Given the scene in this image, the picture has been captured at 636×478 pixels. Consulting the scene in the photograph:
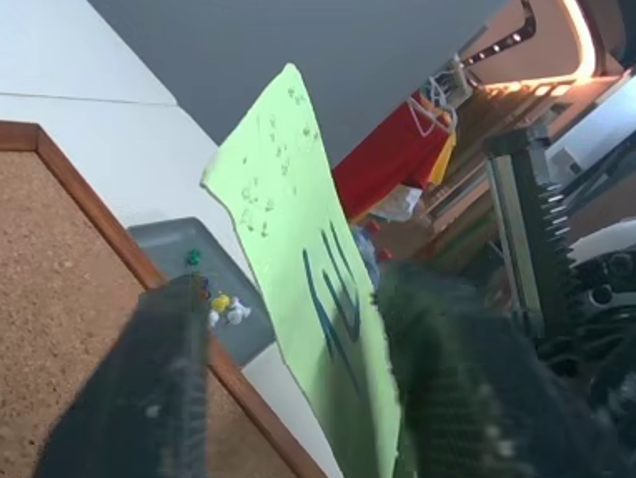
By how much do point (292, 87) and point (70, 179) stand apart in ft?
0.659

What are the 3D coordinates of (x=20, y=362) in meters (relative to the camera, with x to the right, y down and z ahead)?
(-0.094, 0.039, 0.198)

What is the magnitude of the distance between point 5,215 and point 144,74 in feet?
1.292

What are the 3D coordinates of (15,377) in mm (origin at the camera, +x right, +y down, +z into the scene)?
(-93, 43, 191)

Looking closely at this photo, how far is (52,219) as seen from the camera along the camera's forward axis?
0.272m

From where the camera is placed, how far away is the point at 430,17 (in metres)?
0.865

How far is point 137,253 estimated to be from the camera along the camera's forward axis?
0.306 meters

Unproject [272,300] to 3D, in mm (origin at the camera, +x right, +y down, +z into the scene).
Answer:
(-7, 10, 101)

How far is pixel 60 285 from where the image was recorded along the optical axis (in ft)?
0.796

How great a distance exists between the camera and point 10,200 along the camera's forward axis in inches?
10.10

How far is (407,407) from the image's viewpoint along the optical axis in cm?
9.0

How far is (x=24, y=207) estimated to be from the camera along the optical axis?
261 millimetres

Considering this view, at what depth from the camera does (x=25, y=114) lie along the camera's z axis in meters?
0.355

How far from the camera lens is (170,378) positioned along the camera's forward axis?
0.234ft
